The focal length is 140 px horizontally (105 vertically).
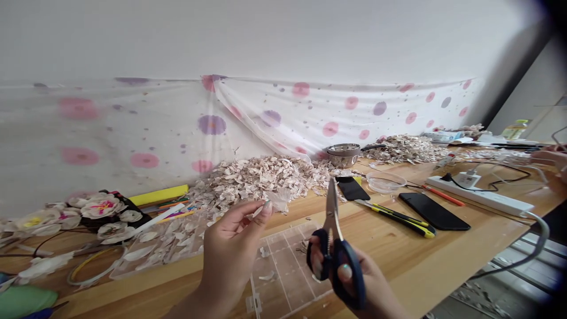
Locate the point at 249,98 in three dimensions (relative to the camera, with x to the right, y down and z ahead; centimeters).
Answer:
(-12.8, -29.9, 50.1)

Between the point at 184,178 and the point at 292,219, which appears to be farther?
the point at 184,178

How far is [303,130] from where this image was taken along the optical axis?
0.649m

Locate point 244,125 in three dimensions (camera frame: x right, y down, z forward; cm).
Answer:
(-15.9, -18.0, 54.6)

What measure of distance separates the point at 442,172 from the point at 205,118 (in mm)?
1010

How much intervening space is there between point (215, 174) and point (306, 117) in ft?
1.672

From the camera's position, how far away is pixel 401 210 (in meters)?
0.403

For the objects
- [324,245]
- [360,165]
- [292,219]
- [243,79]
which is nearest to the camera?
[324,245]

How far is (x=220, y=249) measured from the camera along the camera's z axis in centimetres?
13.8

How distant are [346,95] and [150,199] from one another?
967 millimetres

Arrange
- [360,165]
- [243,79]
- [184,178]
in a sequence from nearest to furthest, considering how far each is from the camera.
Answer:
[243,79] < [184,178] < [360,165]

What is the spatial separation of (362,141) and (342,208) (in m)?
0.610

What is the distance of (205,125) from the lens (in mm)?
500

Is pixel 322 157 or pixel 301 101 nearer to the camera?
pixel 301 101

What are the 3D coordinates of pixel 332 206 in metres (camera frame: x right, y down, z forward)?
(0.061, 0.080, 0.180)

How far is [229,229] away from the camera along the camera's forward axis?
0.514ft

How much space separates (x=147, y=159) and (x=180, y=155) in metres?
0.103

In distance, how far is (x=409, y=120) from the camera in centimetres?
90.1

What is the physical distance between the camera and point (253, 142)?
23.54 inches

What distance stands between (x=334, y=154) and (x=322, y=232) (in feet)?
1.835

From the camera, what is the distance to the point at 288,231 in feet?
1.154

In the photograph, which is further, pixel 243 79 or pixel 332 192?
pixel 243 79

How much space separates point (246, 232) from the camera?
0.152 m
